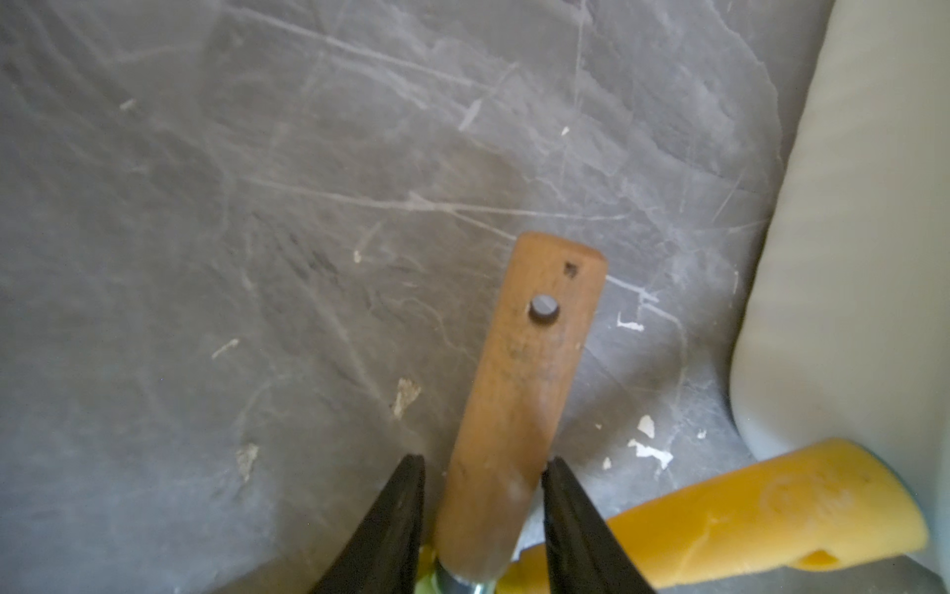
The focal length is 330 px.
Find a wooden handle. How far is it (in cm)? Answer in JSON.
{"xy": [532, 349], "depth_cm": 7.5}
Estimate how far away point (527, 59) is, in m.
0.108
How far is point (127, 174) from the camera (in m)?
0.078
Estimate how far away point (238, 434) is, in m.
0.089
